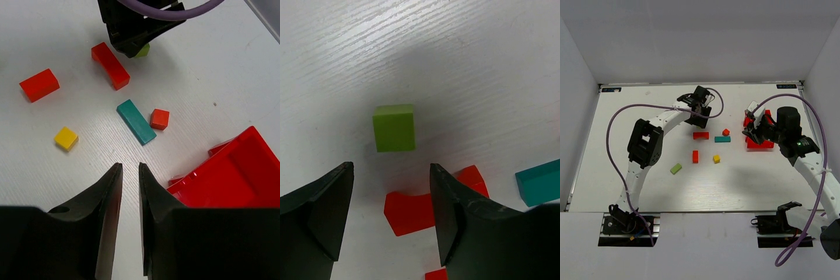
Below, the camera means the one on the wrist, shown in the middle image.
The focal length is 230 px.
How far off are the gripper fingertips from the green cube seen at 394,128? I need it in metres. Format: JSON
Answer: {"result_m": 0.027}
